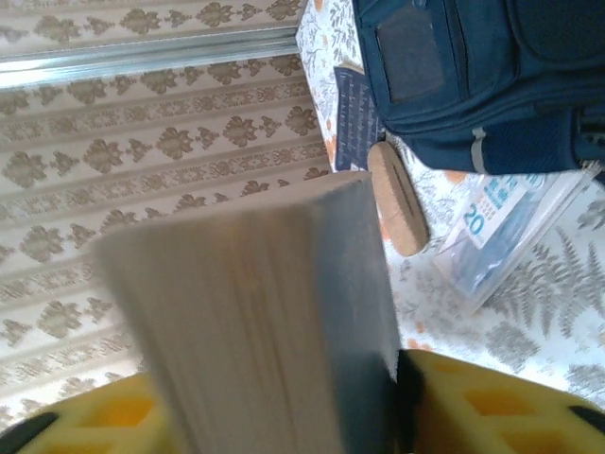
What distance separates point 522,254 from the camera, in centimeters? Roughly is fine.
About 34 centimeters
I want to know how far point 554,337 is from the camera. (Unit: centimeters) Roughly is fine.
About 33 centimeters
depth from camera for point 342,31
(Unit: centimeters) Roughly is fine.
About 57 centimeters
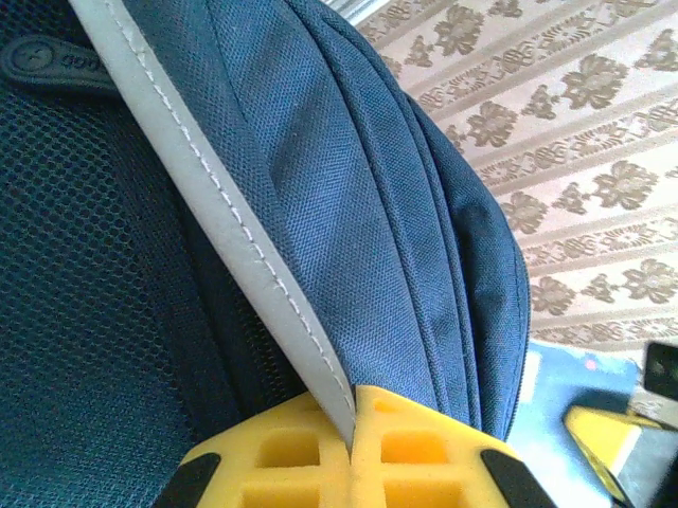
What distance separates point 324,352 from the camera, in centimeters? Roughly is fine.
About 7 centimeters
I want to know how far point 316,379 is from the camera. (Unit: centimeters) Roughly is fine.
About 7 centimeters
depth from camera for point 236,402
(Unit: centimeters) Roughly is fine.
About 9 centimeters
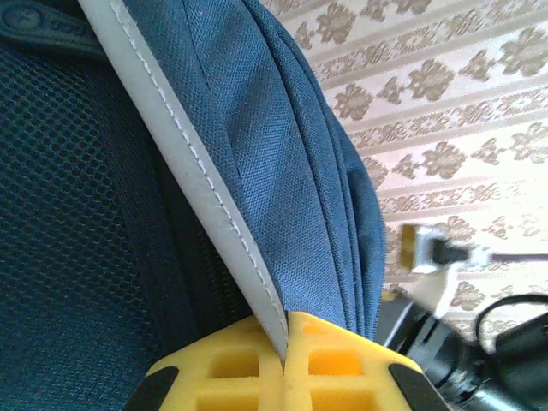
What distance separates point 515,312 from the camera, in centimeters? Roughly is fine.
About 64 centimeters
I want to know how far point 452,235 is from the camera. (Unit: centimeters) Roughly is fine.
About 64 centimeters
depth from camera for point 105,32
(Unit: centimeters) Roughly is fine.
About 7 centimeters
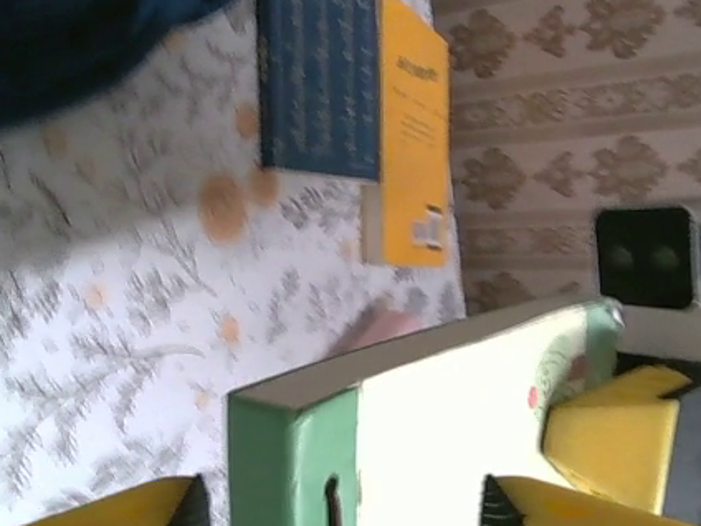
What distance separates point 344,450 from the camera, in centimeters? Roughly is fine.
About 12 centimeters
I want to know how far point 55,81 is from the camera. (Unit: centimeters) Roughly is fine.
About 22 centimeters
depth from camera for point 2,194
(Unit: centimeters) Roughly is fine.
About 24 centimeters
